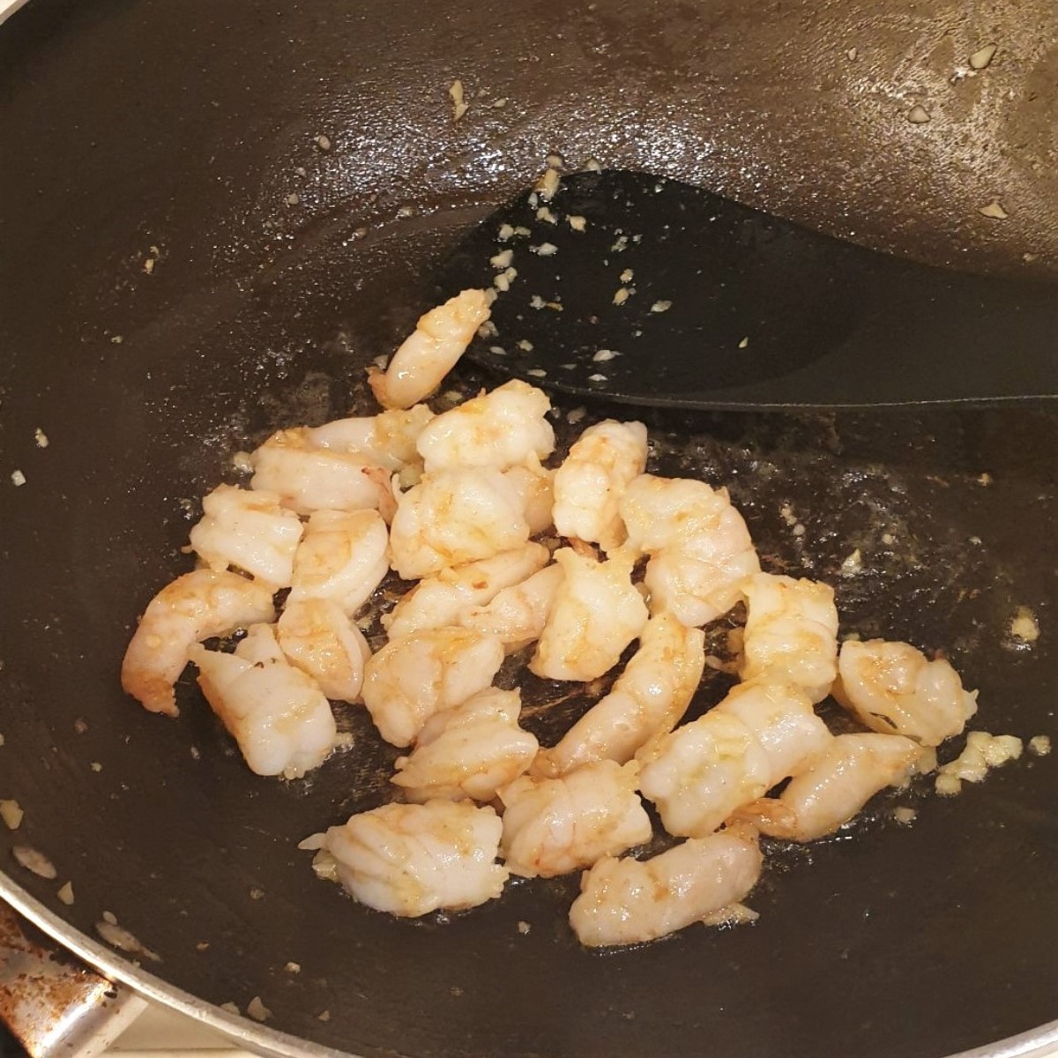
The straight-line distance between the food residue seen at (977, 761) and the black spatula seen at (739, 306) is 13.3 cm.
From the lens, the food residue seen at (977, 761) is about 38.1 cm away.
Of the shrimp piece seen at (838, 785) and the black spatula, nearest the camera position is the shrimp piece.
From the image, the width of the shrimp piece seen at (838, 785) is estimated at 1.6 cm.
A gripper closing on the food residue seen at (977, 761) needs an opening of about 1.0 cm.
